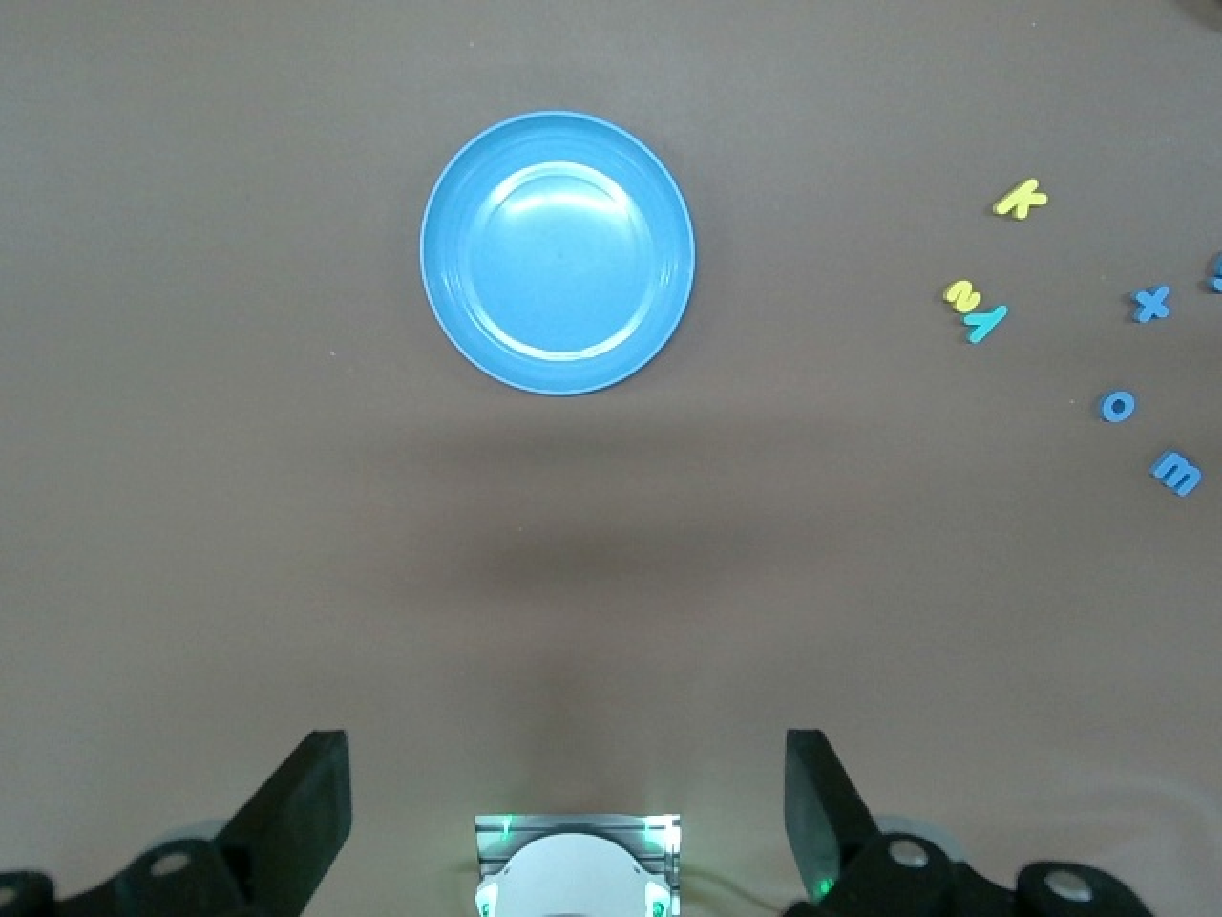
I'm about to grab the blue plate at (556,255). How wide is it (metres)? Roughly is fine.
0.20
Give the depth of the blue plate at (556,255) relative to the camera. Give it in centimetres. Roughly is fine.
55
